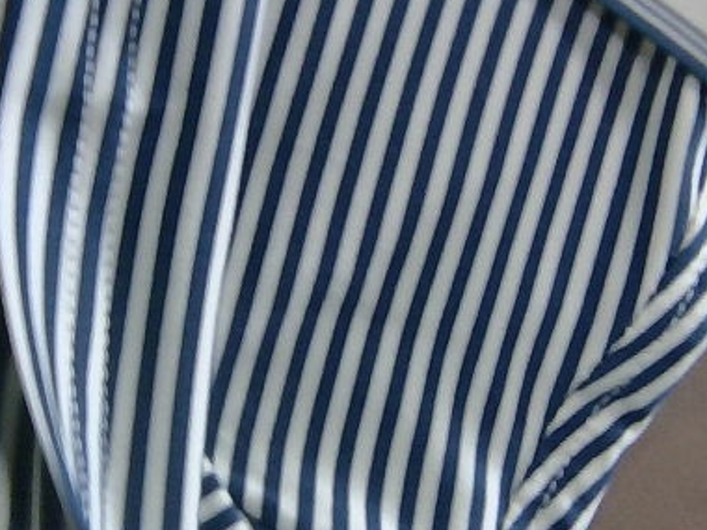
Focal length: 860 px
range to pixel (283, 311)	5.8 inches
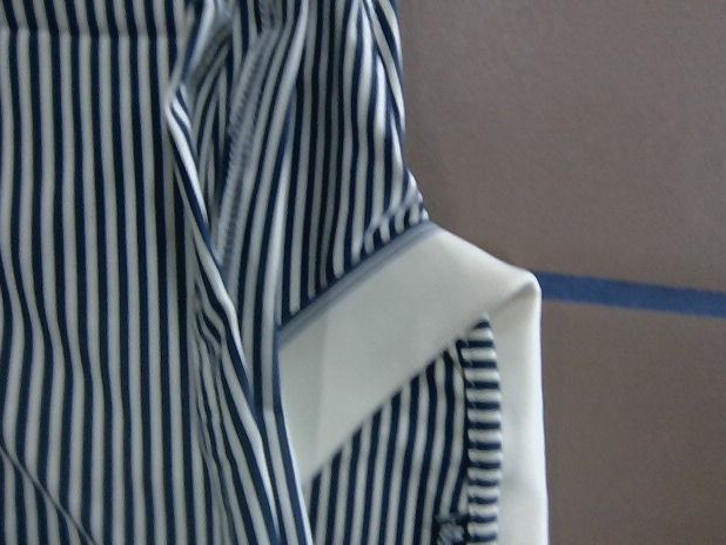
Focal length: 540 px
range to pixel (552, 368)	7.8 inches
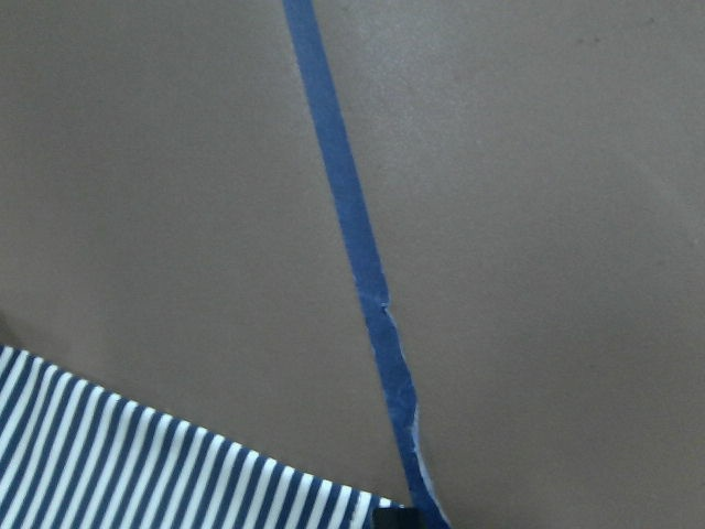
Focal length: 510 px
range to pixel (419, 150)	6.8 inches
